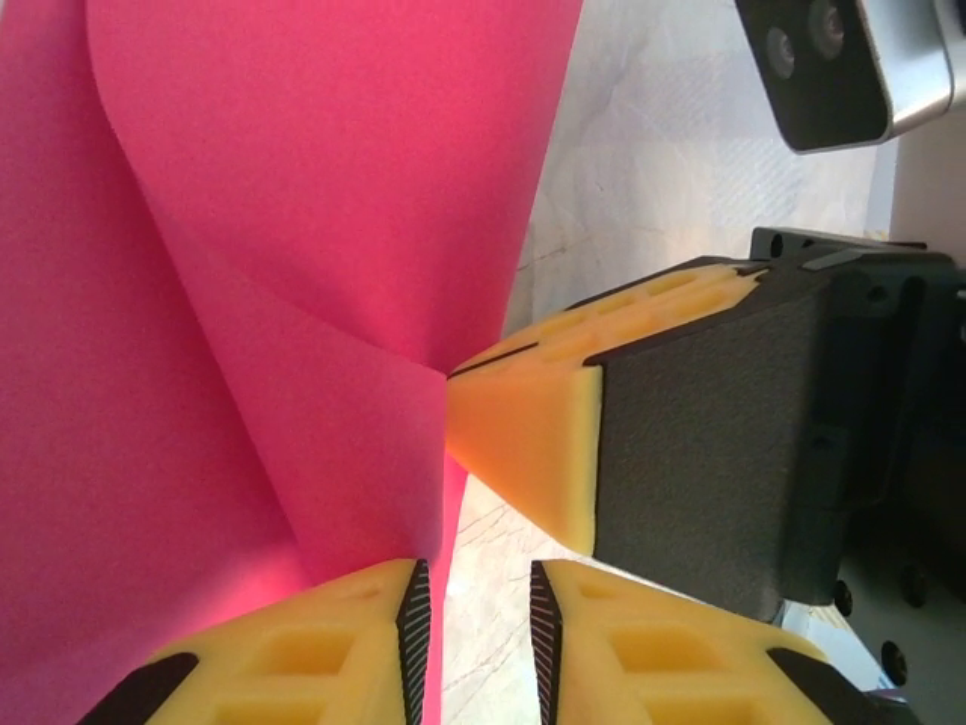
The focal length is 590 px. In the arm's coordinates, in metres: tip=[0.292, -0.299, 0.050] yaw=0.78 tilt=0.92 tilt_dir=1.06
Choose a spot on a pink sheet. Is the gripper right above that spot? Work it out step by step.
Pink sheet: pixel (222, 446)
Going straight down, the gripper lands at: (394, 549)
Error right in the image: about -0.022 m
Error up in the image: about 0.023 m
Image right, in the arm's axes = (cos(yaw), sin(yaw)) = (cos(0.78), sin(0.78)) = (0.711, 0.703)
Image up, in the arm's axes = (-sin(yaw), cos(yaw)) = (-0.703, 0.711)
Move = error right * image right + error up * image up = -0.022 * (0.711, 0.703) + 0.023 * (-0.703, 0.711) = (-0.032, 0.001) m
Goal = tip + move = (0.292, -0.299) + (-0.032, 0.001) = (0.260, -0.298) m
Distance to move = sqrt((-0.032)^2 + 0.001^2) = 0.032 m
Lined up (within 0.02 m)? 0.032 >= 0.02, so no
